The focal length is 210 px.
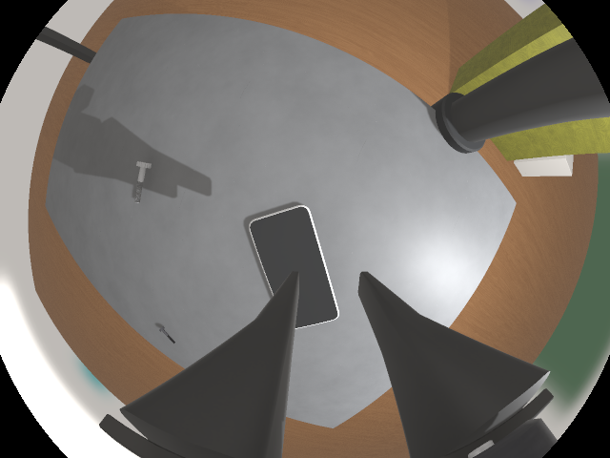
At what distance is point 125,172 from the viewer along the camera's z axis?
23.6cm

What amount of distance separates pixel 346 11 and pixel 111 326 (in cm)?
340.4

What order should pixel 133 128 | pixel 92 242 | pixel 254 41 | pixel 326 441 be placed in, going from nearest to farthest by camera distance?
pixel 254 41 < pixel 133 128 < pixel 92 242 < pixel 326 441

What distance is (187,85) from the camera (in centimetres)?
21.4

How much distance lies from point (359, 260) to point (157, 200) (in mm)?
292

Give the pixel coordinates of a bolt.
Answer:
(141, 179)

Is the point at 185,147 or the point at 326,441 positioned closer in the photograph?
the point at 185,147

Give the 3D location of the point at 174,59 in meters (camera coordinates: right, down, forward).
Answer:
(-0.213, -0.277, 0.205)

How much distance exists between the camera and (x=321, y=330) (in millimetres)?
264

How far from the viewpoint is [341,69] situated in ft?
0.683

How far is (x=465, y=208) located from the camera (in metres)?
0.231

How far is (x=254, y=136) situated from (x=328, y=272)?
19.0 cm

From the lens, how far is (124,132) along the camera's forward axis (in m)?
0.225

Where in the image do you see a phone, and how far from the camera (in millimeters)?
(300, 252), 238 millimeters

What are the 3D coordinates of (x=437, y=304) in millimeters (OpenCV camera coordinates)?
(204, 116, 254)

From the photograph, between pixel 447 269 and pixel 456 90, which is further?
pixel 456 90

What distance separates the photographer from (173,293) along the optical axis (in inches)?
10.37

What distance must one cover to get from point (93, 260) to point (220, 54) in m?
0.459

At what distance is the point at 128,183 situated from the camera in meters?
0.239
